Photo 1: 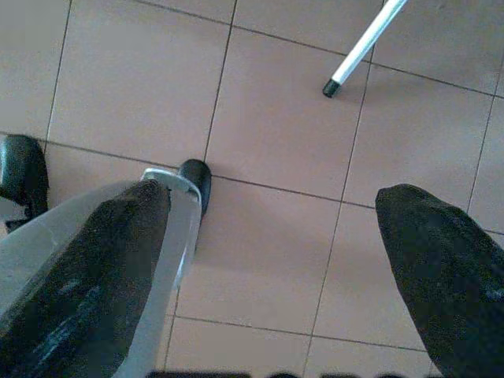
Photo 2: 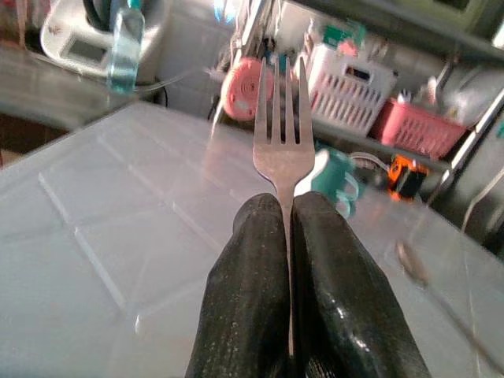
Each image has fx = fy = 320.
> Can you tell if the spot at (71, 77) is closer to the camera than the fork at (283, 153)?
no
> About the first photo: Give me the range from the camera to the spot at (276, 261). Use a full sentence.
The image puts the spot at (276, 261) at a depth of 660 mm.
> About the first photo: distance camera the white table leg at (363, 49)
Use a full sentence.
The camera depth at the white table leg at (363, 49) is 563 mm.
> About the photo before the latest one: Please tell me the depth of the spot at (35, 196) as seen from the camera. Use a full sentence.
Looking through the camera, the spot at (35, 196) is about 576 mm away.
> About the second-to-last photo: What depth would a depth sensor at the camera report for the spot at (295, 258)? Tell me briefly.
The camera depth at the spot at (295, 258) is 664 mm.
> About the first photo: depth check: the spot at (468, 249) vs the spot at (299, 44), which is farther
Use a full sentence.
For the spot at (468, 249) versus the spot at (299, 44), the deeper object is the spot at (299, 44).
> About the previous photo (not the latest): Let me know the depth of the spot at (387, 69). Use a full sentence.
The z-distance from the camera to the spot at (387, 69) is 652 mm.
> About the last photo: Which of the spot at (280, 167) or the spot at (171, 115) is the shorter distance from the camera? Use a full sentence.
The nearer to the camera, of the spot at (280, 167) and the spot at (171, 115), is the spot at (280, 167).
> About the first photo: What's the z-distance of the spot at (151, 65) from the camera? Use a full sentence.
The z-distance from the camera to the spot at (151, 65) is 601 mm.
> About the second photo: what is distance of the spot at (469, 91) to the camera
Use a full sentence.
Seen from the camera, the spot at (469, 91) lies at a depth of 1044 mm.
